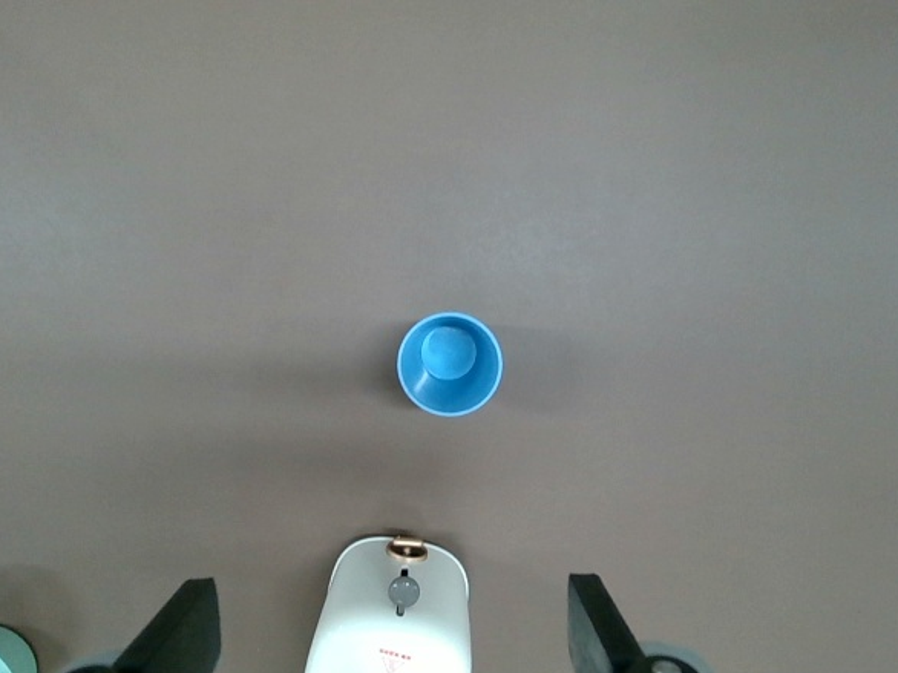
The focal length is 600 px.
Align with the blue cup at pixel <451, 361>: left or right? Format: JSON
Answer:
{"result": "right"}
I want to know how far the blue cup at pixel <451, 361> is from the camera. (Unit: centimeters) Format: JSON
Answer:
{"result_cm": 57.1}
